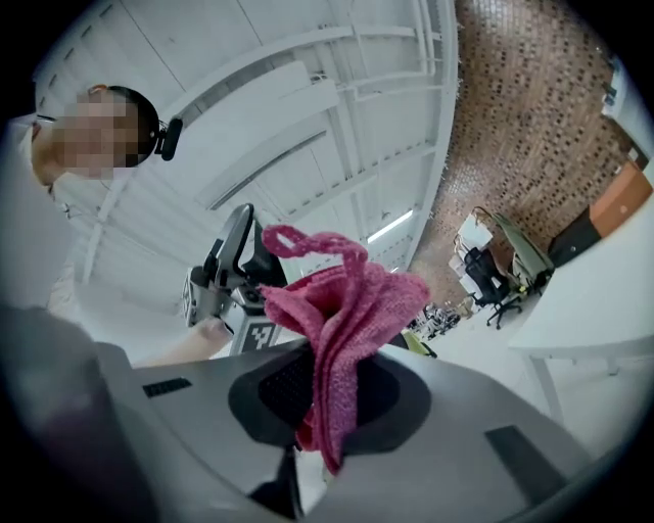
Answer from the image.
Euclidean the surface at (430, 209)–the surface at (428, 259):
1.86 metres
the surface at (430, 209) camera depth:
3.07 metres
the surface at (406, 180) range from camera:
2.60 metres
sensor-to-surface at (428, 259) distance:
4.33 metres
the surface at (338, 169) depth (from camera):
1.92 metres
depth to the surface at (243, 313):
0.13 metres
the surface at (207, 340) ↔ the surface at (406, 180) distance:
3.38 metres
